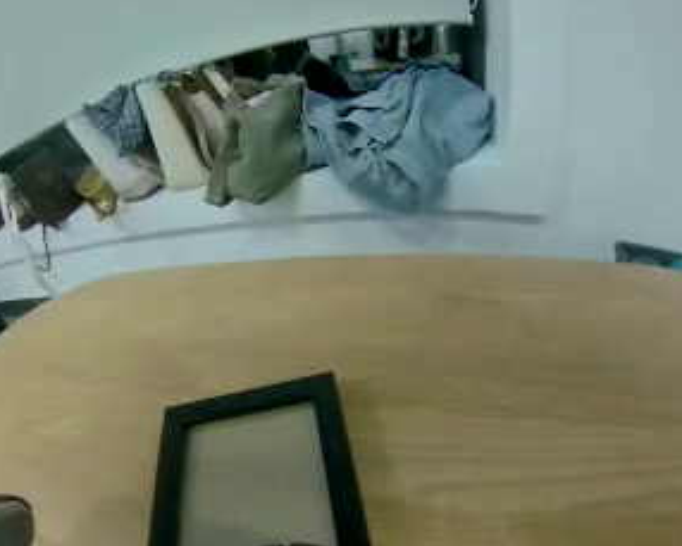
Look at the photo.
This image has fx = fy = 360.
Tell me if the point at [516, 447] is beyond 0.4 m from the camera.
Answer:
no
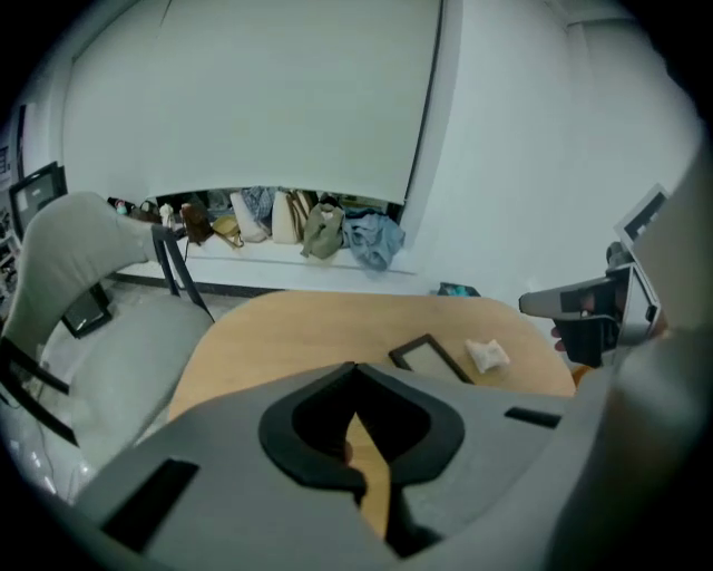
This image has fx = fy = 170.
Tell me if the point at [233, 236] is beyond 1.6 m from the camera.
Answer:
no
